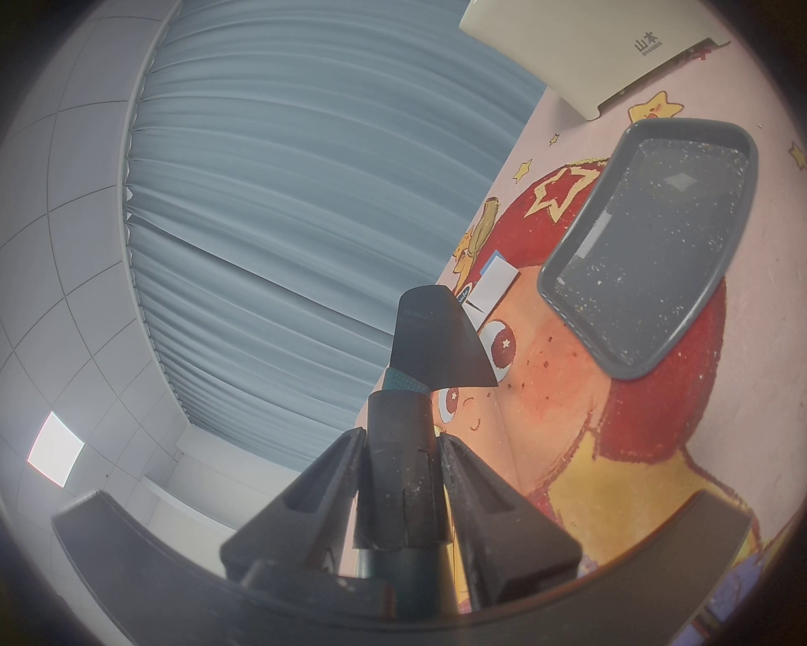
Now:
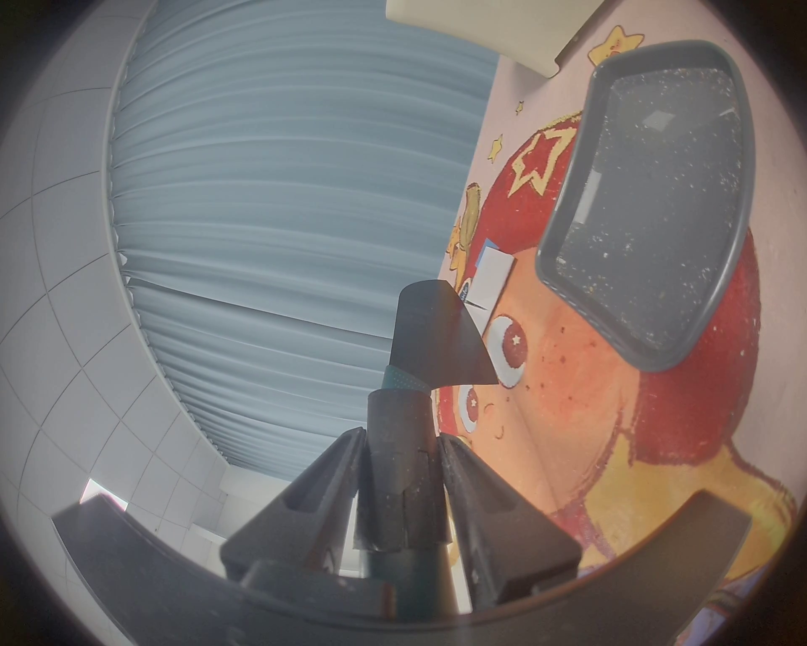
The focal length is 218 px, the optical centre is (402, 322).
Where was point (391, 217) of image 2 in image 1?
[404, 211]
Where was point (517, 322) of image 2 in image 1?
[509, 328]
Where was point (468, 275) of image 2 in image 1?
[470, 280]
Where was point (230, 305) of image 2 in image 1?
[226, 262]
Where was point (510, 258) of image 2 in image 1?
[514, 270]
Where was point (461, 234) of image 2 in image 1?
[471, 241]
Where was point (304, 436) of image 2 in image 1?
[269, 408]
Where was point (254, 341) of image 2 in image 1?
[241, 303]
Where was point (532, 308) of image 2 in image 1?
[526, 317]
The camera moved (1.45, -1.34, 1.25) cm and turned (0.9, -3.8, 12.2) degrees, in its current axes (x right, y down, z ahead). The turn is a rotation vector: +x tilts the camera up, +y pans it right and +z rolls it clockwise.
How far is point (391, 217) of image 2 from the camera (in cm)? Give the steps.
In image 1: (404, 211)
Lens distortion: small
Without the rotation = (404, 211) rotated by (-0.9, 3.8, -12.2) degrees = (395, 216)
Disparity in x = 395 − 391 = 4 px, too small to triangulate
Depth by eye ≈ 83.5 cm
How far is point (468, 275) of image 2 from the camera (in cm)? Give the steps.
In image 1: (470, 280)
Lens distortion: small
Without the rotation = (470, 280) rotated by (-0.9, 3.8, -12.2) degrees = (475, 267)
Disparity in y = 267 − 275 = -8 px, too small to triangulate
Depth by eye ≈ 28.7 cm
